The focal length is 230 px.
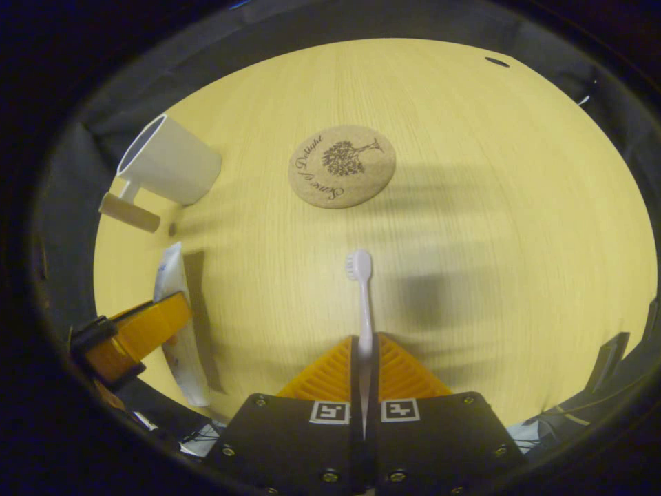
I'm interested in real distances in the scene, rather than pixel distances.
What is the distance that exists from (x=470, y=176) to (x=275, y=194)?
0.595 ft

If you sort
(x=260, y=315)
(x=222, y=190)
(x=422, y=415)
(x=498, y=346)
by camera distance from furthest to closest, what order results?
1. (x=222, y=190)
2. (x=260, y=315)
3. (x=498, y=346)
4. (x=422, y=415)

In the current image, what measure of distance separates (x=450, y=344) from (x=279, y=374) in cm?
14.6

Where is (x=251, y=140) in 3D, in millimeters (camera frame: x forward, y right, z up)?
(256, -107, 161)

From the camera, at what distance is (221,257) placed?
21.8 centimetres

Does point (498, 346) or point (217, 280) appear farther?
point (217, 280)

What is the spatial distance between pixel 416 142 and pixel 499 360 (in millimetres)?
230

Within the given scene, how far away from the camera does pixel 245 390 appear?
17.4 centimetres

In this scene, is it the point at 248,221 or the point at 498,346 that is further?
the point at 248,221

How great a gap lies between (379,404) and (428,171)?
0.629ft

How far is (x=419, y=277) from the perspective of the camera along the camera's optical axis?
155mm

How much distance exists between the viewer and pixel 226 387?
0.594ft

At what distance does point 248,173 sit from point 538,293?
313mm

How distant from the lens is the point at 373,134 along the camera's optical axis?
199mm

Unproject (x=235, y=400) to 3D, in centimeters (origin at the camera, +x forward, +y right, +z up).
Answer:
(17.4, -11.1, -18.0)

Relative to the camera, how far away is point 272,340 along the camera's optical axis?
0.579 ft

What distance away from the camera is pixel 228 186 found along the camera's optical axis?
242mm

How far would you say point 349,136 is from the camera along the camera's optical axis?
0.677 ft

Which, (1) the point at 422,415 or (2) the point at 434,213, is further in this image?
(2) the point at 434,213

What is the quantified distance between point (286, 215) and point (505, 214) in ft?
0.623

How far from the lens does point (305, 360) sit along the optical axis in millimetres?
163

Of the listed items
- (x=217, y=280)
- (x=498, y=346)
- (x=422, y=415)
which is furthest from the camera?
(x=217, y=280)

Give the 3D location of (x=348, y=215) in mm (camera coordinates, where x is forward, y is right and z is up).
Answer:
(185, 15, 31)
